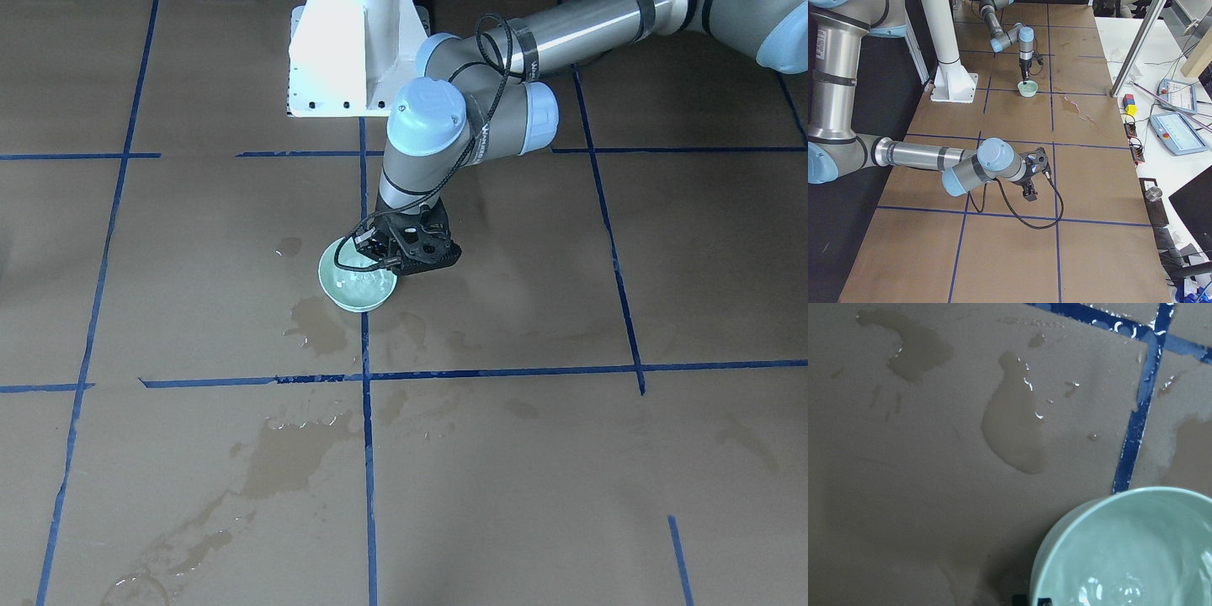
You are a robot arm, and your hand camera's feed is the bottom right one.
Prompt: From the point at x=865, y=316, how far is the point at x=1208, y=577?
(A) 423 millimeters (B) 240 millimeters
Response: B

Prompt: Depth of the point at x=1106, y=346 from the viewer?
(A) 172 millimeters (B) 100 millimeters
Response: A

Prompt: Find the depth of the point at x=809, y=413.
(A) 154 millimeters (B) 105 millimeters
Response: A

